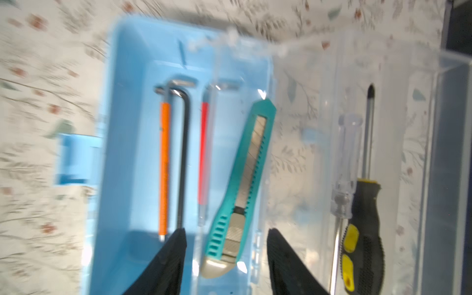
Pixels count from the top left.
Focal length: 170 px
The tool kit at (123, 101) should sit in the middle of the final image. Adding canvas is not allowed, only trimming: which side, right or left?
right
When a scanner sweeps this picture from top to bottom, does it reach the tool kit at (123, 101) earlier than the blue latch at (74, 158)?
yes
